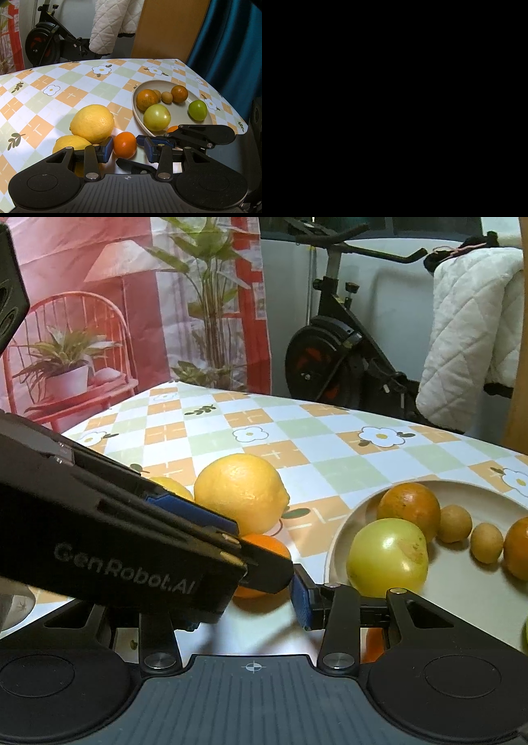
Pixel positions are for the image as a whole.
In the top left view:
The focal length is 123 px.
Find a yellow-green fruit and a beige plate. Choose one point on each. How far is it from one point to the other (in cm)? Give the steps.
Yellow-green fruit: pixel (157, 117), depth ≈ 19.5 cm
Beige plate: pixel (136, 111), depth ≈ 23.0 cm
Gap in the image plane ≈ 3.3 cm
Depth gap = 23.0 - 19.5 = 3.5 cm
Straight-line distance = sqrt(gap in the image plane^2 + depth gap^2) = sqrt(3.3^2 + 3.5^2) = 4.8 cm
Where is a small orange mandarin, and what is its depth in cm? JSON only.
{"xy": [125, 145], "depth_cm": 16.3}
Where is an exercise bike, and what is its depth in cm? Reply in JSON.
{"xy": [49, 44], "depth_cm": 80.3}
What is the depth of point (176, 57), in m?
0.598
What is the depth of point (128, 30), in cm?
65.6
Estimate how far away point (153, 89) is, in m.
0.298
